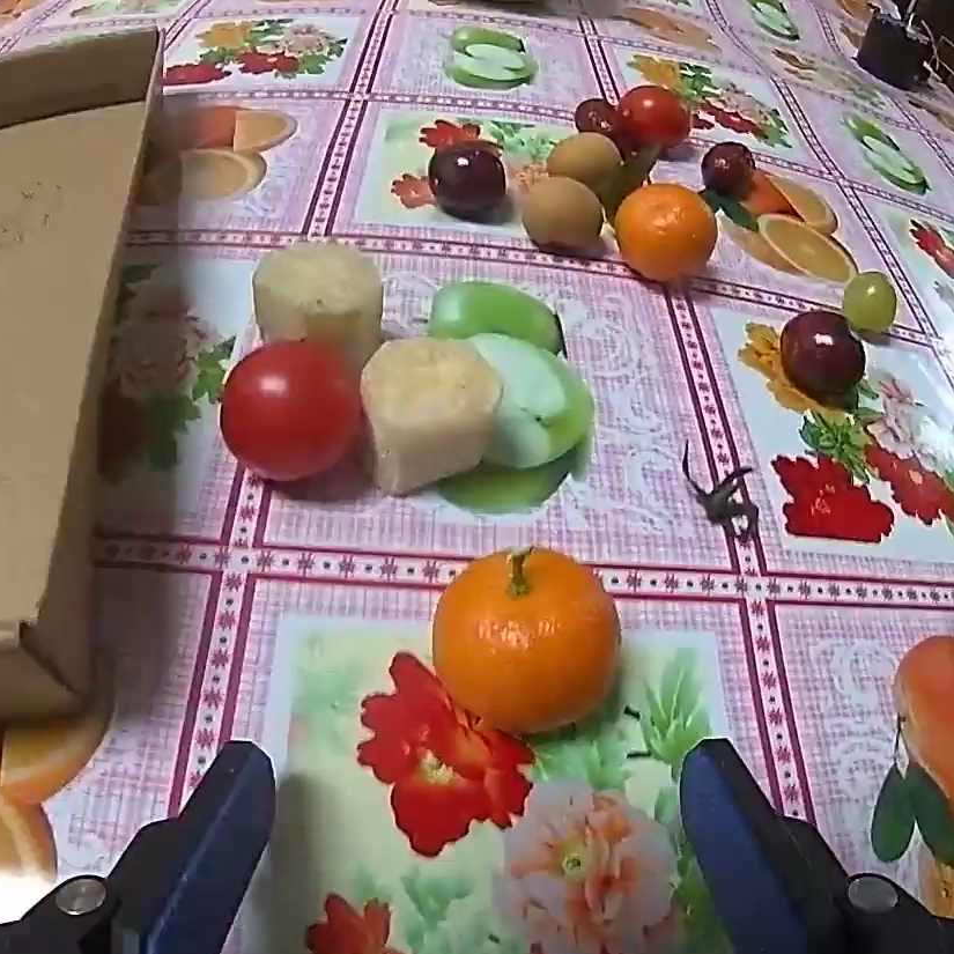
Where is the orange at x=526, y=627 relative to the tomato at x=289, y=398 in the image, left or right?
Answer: Right
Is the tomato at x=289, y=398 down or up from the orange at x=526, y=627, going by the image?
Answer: Up
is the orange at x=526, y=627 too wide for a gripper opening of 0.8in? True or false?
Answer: True
